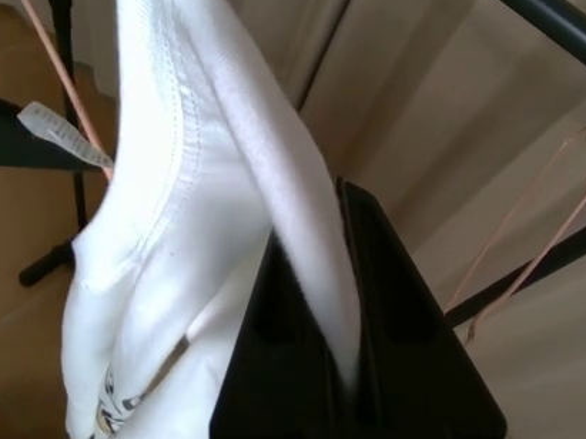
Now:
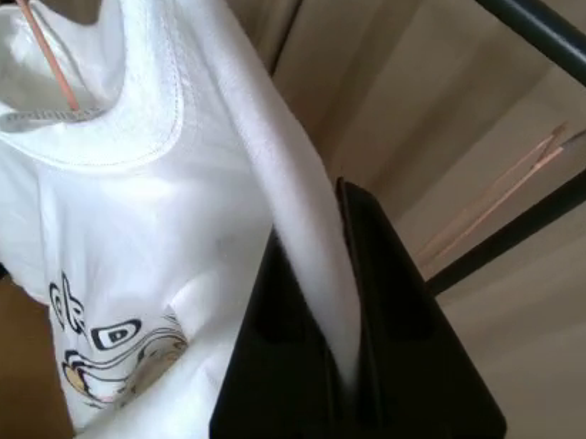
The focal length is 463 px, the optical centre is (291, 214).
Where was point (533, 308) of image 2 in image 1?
[569, 327]
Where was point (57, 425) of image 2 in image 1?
hidden
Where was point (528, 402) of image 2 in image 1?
[560, 423]
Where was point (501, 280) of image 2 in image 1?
[535, 297]
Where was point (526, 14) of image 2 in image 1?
out of view
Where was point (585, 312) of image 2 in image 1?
out of view
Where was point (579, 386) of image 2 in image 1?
out of view
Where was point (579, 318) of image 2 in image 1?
out of view
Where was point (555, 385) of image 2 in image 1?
out of view
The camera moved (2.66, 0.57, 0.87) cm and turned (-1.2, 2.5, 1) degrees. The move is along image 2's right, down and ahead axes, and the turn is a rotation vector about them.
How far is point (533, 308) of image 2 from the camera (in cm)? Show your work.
Match in image 1: (569, 327)
Lens distortion: small
With the camera's turn undone = (569, 327) rotated by (1.2, -2.5, -1) degrees = (543, 310)
Shift in x = 543 - 533 = 10 px
Pixels from centre = 543 - 291 = 252 px
Depth = (focal length * move right - pixels from centre * move ahead) / shift = (463 * 2.66 - 252 * 0.87) / 10 = (1231.58 - 219.24) / 10 = 1012.34 / 10 = 101.2 cm
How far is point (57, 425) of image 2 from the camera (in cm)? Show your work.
Match in image 1: hidden, so can't triangulate
Estimated depth ≈ 107.6 cm
